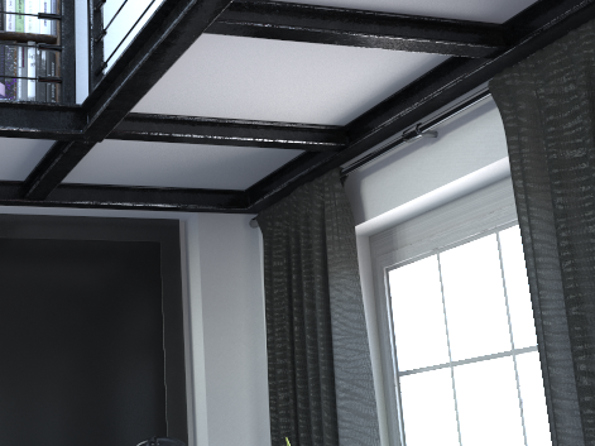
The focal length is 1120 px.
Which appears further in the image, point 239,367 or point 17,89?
point 239,367

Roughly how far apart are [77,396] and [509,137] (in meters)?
2.08

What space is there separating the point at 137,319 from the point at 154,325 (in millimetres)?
73

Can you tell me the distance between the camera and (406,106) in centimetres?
335

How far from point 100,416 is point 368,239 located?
3.93ft

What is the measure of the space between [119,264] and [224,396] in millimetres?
633

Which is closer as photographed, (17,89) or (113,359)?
(17,89)

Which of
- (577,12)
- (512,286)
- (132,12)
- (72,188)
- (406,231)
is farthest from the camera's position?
(132,12)

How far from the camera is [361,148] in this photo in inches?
143

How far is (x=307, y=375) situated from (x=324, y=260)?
1.30ft

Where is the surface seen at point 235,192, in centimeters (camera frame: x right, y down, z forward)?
(-24, -12, 443)

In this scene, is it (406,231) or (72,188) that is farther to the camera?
(72,188)

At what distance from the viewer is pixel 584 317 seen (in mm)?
2530

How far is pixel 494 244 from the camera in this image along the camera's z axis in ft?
10.8

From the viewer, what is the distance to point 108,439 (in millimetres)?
4186

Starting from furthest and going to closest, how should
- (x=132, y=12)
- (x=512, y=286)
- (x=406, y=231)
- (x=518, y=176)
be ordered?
(x=132, y=12), (x=406, y=231), (x=512, y=286), (x=518, y=176)

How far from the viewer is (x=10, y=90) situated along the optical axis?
12.8ft

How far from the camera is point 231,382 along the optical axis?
4.31 metres

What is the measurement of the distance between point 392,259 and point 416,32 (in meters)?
1.14

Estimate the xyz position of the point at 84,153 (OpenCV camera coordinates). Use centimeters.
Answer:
(-68, -22, 351)

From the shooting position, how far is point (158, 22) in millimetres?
2674

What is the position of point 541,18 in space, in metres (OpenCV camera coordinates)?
(0.60, -0.50, 2.76)

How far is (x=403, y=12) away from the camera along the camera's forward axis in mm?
2731
